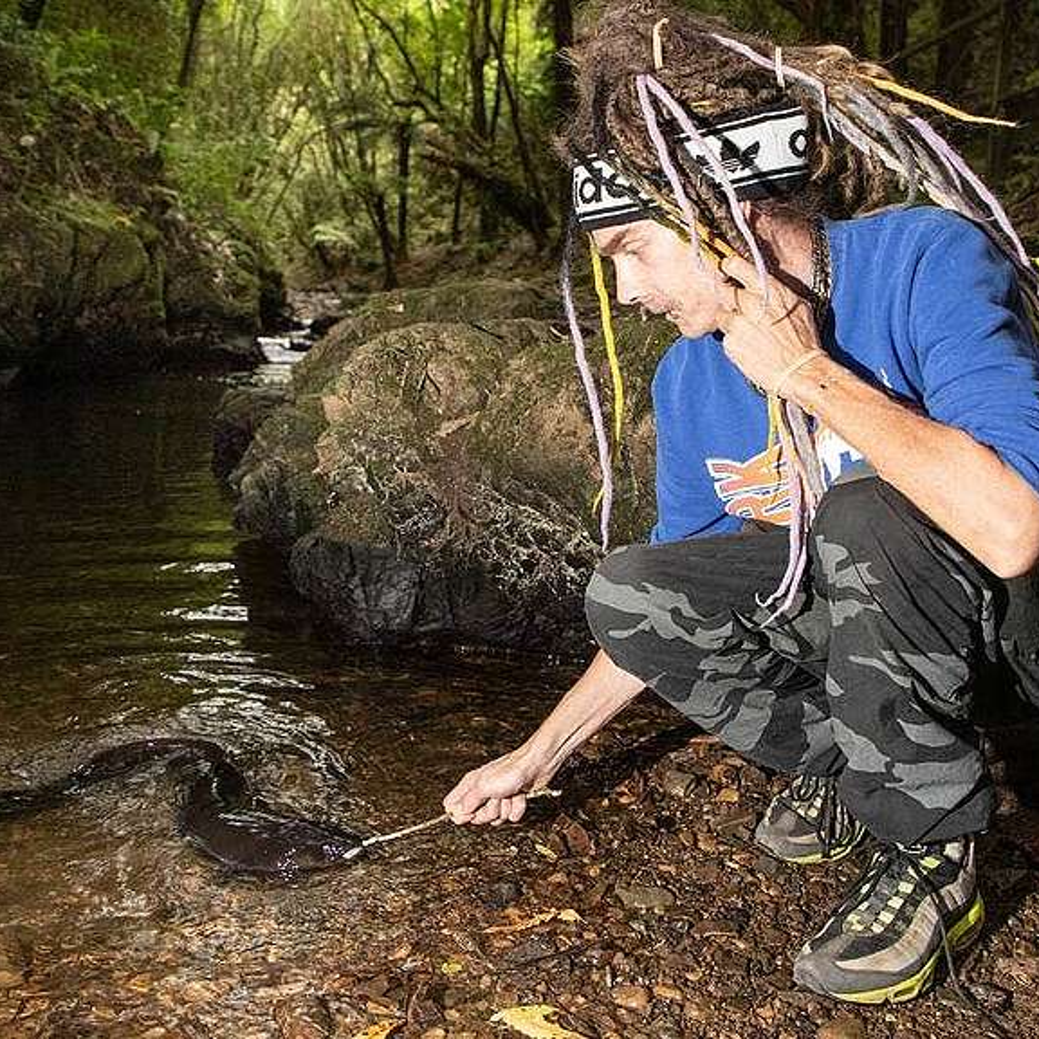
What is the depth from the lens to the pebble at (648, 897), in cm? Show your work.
Opposite edges: (616, 893), (674, 902)
Physical span across the view ≈ 12.3 cm
Apparent span = √((674 − 616)² + (902 − 893)²) = 59 px
Focal length ≈ 1150 px
Depth = focal length × physical span / apparent span = 1150 × 12.3 / 59 = 239.7 cm
